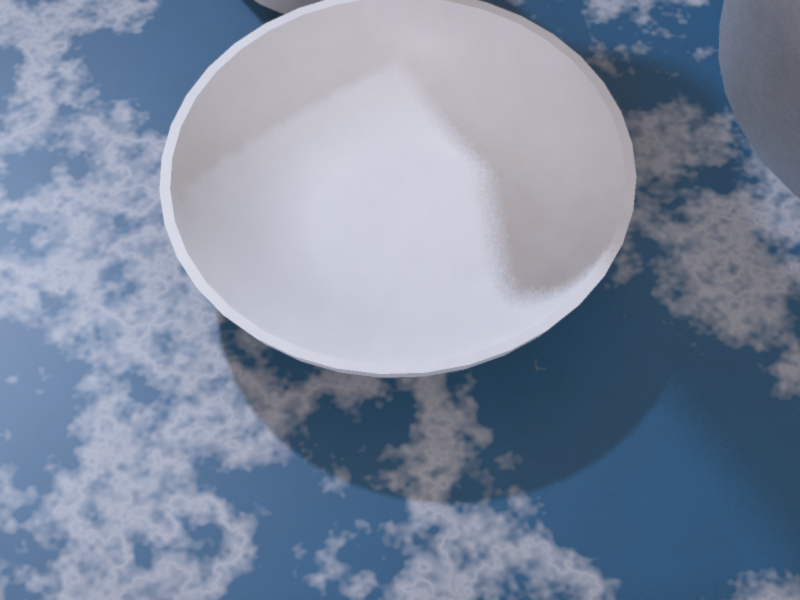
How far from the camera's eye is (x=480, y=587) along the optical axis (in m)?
0.430

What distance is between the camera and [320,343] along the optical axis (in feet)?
1.492

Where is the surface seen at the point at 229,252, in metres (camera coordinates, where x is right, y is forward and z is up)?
(-0.049, 0.472, 0.014)

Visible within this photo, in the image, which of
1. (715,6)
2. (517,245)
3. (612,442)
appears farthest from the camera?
(715,6)

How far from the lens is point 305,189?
495 millimetres

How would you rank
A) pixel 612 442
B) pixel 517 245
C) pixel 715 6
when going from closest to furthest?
pixel 612 442 < pixel 517 245 < pixel 715 6

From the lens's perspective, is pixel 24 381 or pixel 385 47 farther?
pixel 385 47

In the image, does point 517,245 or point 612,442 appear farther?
point 517,245

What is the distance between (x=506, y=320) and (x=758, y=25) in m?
0.113

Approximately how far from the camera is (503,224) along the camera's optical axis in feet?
1.596

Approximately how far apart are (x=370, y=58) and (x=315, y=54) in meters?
0.017

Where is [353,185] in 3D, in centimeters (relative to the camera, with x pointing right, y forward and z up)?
(-1.4, 49.5, 3.5)

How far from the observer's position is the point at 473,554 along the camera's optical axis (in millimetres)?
435

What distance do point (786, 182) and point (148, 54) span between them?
0.207m

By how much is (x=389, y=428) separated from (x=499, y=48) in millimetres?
125

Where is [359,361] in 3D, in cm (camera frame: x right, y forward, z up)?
(-1.1, 42.9, -1.6)

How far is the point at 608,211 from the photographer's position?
18.22 inches

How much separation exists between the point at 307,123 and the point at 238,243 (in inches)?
1.96

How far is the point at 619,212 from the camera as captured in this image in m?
0.455

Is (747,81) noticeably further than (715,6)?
No

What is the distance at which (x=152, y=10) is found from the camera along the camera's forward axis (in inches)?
21.25

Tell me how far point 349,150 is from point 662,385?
12.1 cm

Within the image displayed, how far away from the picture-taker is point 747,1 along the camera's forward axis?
0.477 meters
